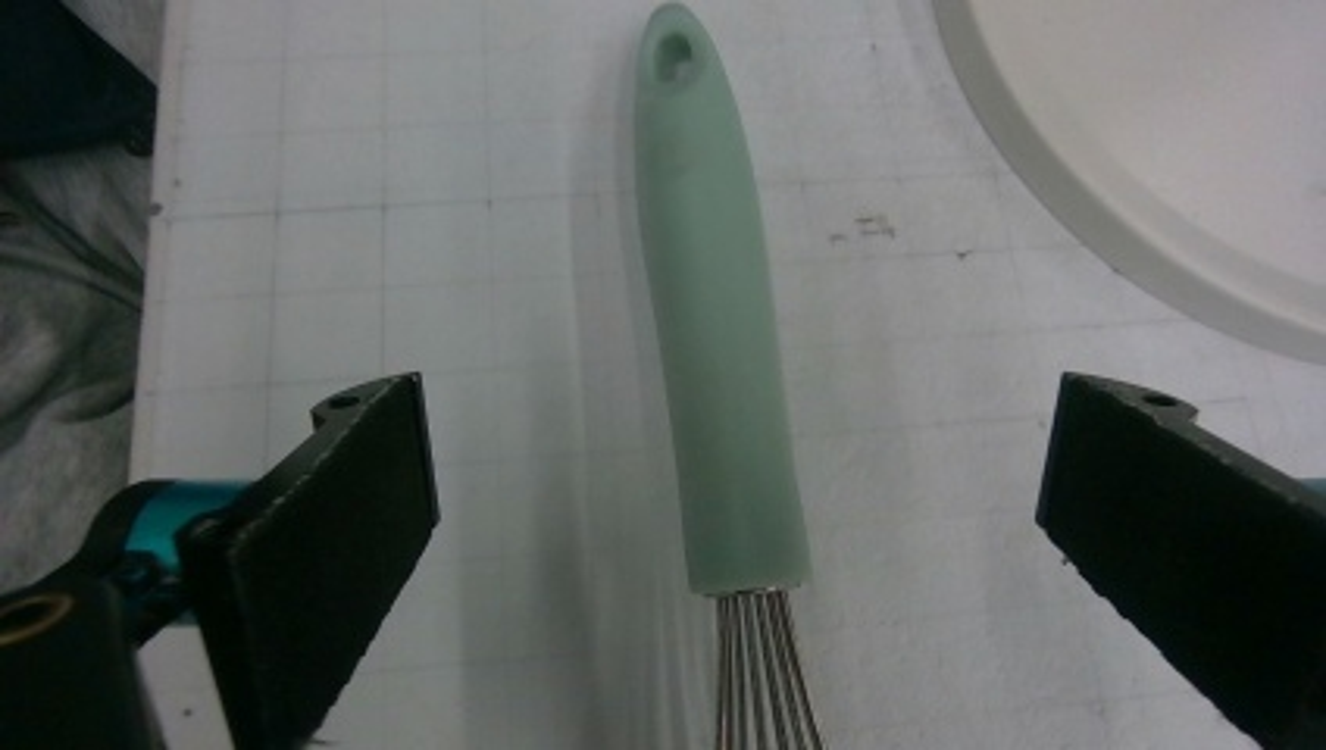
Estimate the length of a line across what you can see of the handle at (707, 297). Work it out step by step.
Real size ≈ 2.2 cm
Edges: (656, 305), (770, 289)
Size in the image = sqrt((770 - 656)^2 + (305 - 289)^2) = 115 px
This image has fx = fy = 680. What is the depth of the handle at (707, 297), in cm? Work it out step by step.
Distance = focal length * real size / size in the image = 680 * 2.2 / 115 = 13.0 cm
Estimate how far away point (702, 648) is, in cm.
13.4
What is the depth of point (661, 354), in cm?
13.3
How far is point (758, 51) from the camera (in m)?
0.165
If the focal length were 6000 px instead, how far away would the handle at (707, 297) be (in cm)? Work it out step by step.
Distance = focal length * real size / size in the image = 6000 * 2.2 / 115 = 114.8 cm
